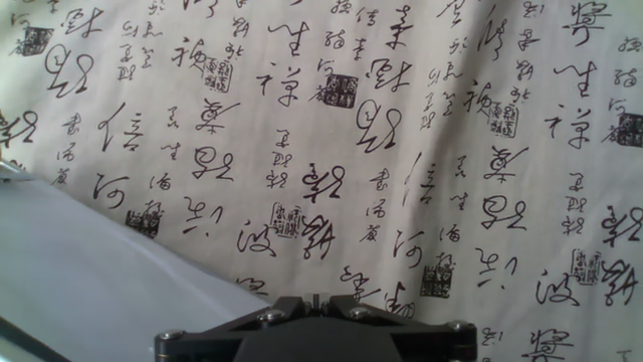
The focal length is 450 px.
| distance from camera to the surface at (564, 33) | 427 mm |
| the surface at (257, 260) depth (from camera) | 426 mm |
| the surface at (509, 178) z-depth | 422 mm |
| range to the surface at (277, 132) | 432 mm |
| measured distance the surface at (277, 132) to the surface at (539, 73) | 251 mm |
